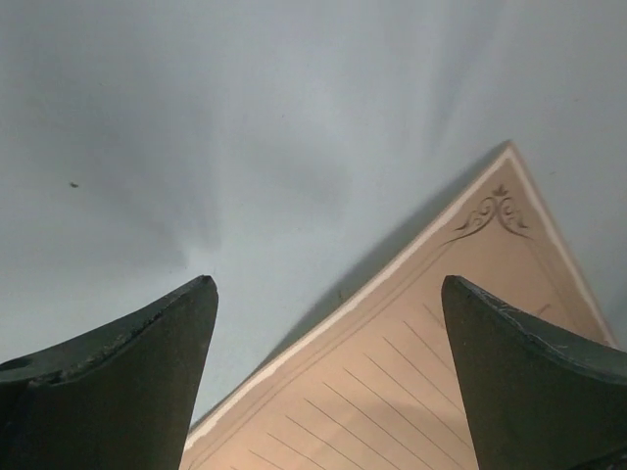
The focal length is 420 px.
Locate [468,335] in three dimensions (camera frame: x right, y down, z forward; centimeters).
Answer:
(4.6, 2.9, 12.1)

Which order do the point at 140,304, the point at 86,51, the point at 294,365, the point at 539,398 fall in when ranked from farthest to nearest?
the point at 294,365
the point at 140,304
the point at 86,51
the point at 539,398

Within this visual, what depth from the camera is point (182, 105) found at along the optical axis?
14.4 centimetres

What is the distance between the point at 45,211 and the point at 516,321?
14.9 cm

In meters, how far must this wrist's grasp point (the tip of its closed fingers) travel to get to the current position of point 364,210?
0.04

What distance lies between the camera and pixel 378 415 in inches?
8.74

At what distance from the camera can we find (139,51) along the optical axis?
0.442ft

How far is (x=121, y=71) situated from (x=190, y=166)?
0.04 metres

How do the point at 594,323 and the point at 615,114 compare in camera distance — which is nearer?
the point at 615,114

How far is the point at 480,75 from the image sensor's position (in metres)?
0.17

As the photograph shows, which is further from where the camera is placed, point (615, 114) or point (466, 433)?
point (466, 433)

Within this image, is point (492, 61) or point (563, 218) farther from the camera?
point (563, 218)

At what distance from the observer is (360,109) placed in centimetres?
16.1

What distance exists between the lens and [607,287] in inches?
9.37

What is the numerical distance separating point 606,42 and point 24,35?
8.86 inches

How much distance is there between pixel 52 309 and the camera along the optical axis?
0.515ft

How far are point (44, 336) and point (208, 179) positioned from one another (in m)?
0.08

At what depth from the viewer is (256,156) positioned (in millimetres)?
156

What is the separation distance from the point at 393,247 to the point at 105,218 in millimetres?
115

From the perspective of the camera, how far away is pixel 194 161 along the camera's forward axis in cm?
15.1

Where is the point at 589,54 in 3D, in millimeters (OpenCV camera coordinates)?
(123, -81, 181)

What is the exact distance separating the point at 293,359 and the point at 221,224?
2.90 inches

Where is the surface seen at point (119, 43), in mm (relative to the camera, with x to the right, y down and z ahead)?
(-60, -60, 133)

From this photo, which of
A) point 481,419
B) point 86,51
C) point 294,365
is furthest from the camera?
point 294,365

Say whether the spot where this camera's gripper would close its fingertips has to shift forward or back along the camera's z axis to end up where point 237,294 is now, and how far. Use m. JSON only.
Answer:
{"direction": "forward", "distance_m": 0.025}

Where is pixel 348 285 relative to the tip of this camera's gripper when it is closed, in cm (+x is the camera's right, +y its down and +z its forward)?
(1.0, 0.3, 3.8)

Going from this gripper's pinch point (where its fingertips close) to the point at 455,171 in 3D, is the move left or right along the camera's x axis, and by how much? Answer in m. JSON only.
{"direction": "right", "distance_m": 0.057}
